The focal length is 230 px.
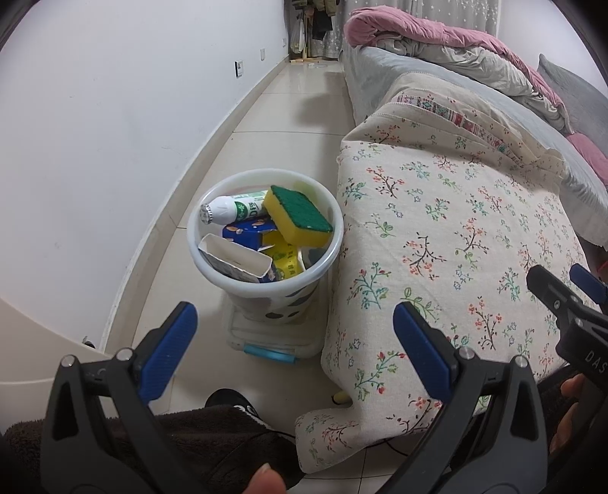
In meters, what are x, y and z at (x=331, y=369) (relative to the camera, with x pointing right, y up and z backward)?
(0.044, -0.151, -0.238)

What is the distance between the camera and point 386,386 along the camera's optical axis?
0.493ft

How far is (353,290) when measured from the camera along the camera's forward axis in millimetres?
217

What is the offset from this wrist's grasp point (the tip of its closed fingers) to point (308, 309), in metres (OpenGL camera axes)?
(0.025, -0.086, -0.258)

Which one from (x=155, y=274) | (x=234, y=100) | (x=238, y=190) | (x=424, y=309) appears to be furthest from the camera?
(x=234, y=100)

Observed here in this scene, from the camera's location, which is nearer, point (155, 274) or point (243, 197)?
point (243, 197)

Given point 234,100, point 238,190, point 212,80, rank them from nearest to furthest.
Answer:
point 238,190
point 212,80
point 234,100

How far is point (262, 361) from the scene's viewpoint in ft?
1.460

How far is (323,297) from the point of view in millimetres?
400

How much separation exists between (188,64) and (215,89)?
0.226 meters

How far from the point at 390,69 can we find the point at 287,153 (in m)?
0.549

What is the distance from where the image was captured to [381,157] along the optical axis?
32.0 cm

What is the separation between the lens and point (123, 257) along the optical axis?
17.82 inches

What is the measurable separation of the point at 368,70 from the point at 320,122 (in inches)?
18.41

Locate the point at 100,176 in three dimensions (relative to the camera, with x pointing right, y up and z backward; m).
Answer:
(-0.404, 0.132, -0.351)

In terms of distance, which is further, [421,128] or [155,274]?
[155,274]

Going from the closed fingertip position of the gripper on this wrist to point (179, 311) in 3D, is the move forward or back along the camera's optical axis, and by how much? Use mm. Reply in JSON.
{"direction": "back", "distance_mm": 41}

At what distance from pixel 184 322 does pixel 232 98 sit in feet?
3.741

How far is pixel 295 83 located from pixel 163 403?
6.289ft

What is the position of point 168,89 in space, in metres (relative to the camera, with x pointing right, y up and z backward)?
(-0.363, 0.436, -0.502)

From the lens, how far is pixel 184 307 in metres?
0.093

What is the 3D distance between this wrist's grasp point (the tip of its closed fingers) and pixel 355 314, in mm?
97

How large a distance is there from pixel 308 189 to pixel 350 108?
1141 mm

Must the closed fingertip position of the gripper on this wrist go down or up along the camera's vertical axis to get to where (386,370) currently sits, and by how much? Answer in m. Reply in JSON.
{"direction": "down", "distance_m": 0.072}

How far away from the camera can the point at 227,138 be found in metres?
0.950

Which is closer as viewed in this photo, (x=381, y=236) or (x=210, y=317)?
(x=381, y=236)

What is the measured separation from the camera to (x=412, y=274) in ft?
0.681
